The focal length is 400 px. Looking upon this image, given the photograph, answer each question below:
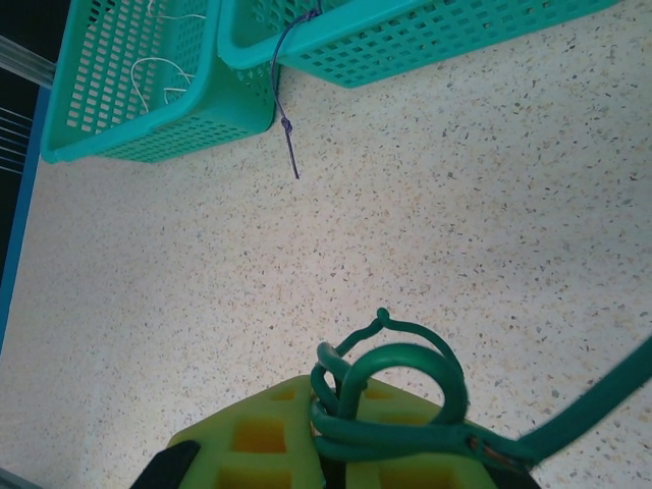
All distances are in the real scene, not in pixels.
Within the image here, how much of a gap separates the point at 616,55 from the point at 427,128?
113mm

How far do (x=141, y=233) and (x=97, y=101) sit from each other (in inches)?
6.04

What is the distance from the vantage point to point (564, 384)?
209 mm

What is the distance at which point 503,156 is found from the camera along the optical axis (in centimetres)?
25.0

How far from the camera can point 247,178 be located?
1.244ft

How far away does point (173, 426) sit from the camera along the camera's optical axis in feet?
1.210

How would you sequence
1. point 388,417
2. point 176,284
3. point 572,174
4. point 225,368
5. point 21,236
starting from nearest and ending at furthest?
1. point 388,417
2. point 572,174
3. point 225,368
4. point 176,284
5. point 21,236

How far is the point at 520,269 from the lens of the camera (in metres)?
0.232

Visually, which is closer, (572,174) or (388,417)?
(388,417)

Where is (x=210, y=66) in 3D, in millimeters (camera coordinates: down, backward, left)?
(-122, -265, 78)

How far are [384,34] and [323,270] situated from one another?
16.6cm

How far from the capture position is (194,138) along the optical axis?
0.372 meters

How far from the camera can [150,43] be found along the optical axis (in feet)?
1.592

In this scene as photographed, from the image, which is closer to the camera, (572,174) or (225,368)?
(572,174)

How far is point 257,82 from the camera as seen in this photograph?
339 mm

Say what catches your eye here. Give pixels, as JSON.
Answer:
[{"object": "coiled green cable", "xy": [392, 371]}, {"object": "dark strand", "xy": [288, 131]}]

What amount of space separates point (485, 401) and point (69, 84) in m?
0.491

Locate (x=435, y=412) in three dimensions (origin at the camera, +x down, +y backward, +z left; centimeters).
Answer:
(2.9, -7.1, -1.9)
